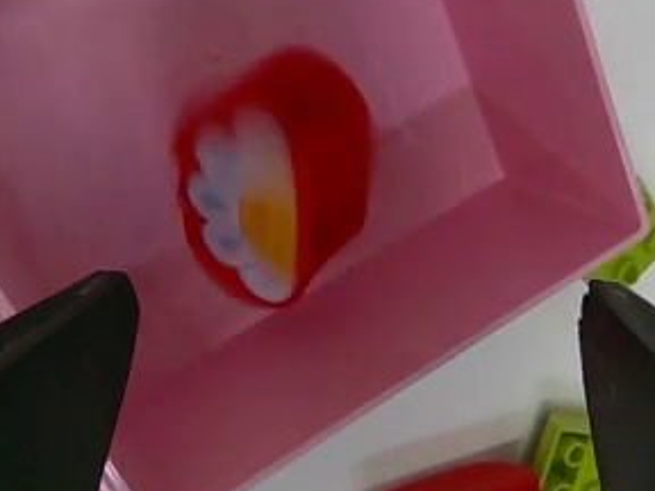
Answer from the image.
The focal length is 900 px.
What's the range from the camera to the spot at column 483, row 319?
Approx. 9.0 inches.

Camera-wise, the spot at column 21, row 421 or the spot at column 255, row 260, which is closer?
The spot at column 21, row 421.

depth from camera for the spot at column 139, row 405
Approx. 10.3 inches.

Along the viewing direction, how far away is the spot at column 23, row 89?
Approx. 9.2 inches.

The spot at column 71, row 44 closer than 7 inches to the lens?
No.

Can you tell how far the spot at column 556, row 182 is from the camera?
Approx. 10.3 inches.

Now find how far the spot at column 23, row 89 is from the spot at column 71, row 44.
Approx. 0.7 inches.

